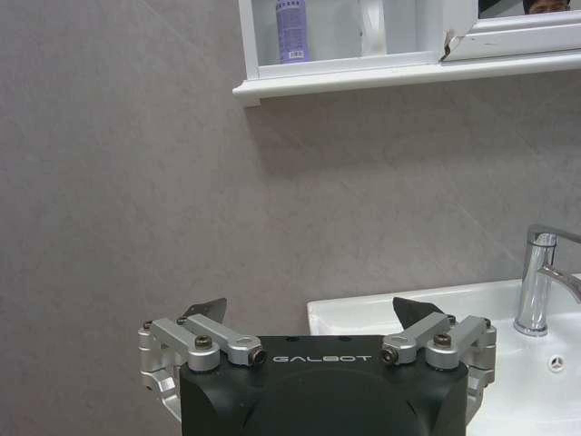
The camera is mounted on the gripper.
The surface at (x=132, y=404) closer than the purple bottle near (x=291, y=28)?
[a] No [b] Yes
a

